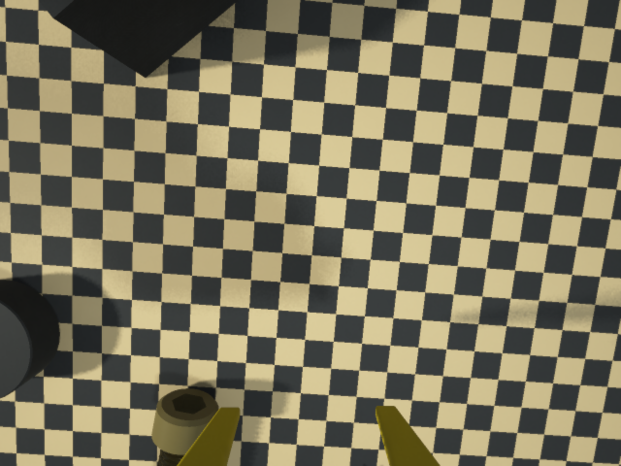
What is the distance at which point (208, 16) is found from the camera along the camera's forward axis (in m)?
0.180

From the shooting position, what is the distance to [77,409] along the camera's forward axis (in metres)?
0.213

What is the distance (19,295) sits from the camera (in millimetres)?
193

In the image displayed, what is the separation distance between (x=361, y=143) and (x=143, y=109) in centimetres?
11.1

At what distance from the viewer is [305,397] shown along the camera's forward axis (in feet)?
0.704

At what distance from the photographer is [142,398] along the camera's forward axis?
0.213m

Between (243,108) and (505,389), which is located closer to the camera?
(243,108)

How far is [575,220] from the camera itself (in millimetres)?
204

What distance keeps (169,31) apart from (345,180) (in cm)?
10.6

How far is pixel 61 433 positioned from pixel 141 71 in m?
0.201

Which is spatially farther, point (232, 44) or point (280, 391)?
point (280, 391)

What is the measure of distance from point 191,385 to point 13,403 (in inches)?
3.90

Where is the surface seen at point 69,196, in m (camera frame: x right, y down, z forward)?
(-0.124, -0.019, 0.197)

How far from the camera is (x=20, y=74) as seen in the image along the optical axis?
0.189m

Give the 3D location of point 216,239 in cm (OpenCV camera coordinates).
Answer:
(-4.9, 0.3, 20.2)

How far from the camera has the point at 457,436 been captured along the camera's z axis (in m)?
0.219
